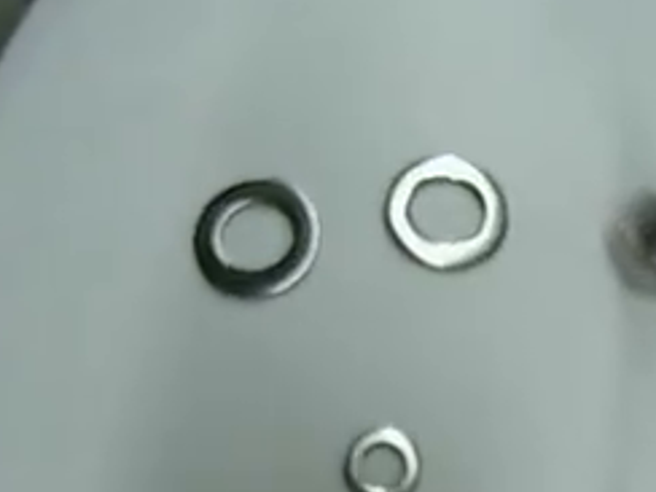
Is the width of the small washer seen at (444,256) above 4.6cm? No
